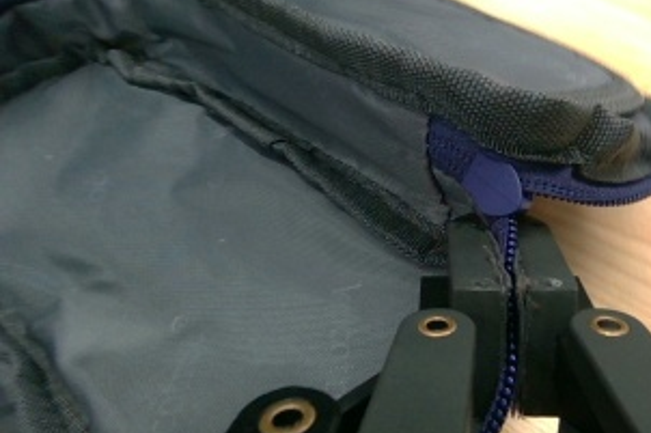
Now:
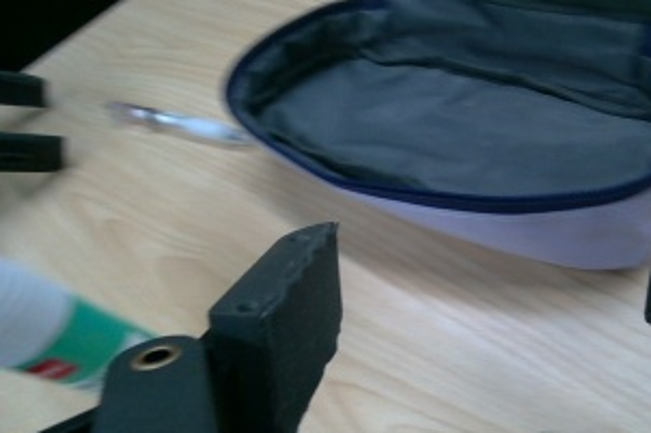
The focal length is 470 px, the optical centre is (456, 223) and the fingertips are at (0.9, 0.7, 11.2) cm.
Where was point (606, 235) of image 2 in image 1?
out of view
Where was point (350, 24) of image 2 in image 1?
[77, 12]
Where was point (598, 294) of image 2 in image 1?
out of view
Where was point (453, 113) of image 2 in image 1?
[186, 199]
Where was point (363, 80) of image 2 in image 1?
[96, 108]
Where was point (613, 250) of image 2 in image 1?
out of view
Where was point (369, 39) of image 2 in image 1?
[114, 37]
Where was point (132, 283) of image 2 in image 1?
out of view
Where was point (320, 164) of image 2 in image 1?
out of view
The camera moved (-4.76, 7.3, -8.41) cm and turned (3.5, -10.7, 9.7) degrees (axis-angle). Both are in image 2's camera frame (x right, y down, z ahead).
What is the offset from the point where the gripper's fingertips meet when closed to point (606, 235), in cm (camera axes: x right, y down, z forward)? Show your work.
Same point in image 1: out of view, so can't triangulate
Depth ≈ 17.0 cm
Right of the camera = (x - centre x) · depth / focal length = (606 - 456) · 17.0 / 470 = 5.4 cm
Down from the camera = (y - centre y) · depth / focal length = (235 - 223) · 17.0 / 470 = 0.4 cm
From the fingertips = (right, down, depth) - fingertips = (5.4, 0.4, 17.0) - (0.9, 0.7, 11.2) = (4.5, -0.3, 5.8) cm
Would closing now pinch that exact spot? no
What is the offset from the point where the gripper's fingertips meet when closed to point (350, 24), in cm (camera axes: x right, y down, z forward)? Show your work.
Same point in image 1: (77, 12)
Lens distortion: small
Without the rotation = (77, 12) rotated by (-3.5, 10.7, -9.7) degrees = (187, 119)
Disparity in x = 187 - 350 = -163 px
Pixels from centre = 187 - 456 = -269 px
Depth = (focal length · move right - pixels from centre · move ahead) / disparity = (470 · (-4.76) - (-269) · (-8.41)) / (-163) = (-2237.2 - 2262.29) / (-163) = -4499.49 / (-163) = 27.6 cm
Right of the camera = (x - centre x) · depth / focal length = (350 - 456) · 27.6 / 470 = -6.2 cm
Down from the camera = (y - centre y) · depth / focal length = (24 - 223) · 27.6 / 470 = -11.7 cm
From the fingertips = (right, down, depth) - fingertips = (-6.2, -11.7, 27.6) - (0.9, 0.7, 11.2) = (-7.1, -12.4, 16.4) cm
Would closing now pinch that exact spot? no
